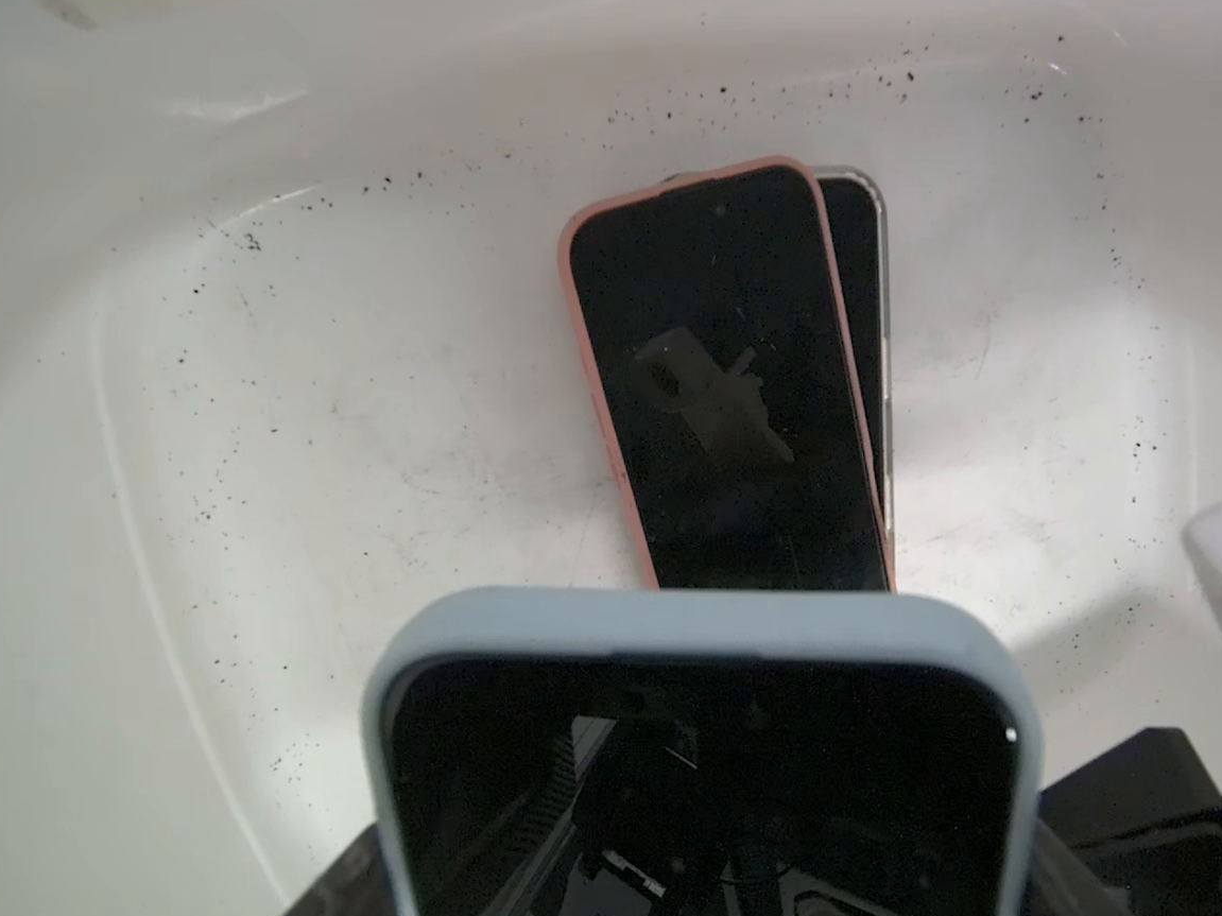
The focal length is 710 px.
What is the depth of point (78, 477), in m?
0.161
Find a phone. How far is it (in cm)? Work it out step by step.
Location: (701, 273)
Endpoints: (599, 419), (854, 368)
Apparent size = sqrt((854 - 599)**2 + (419 - 368)**2) = 260 px
Actual size ~ 7.3 cm
Depth = focal length * actual size / apparent size = 710 * 7.3 / 260 = 19.9 cm
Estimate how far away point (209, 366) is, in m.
0.181
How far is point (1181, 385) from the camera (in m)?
0.270
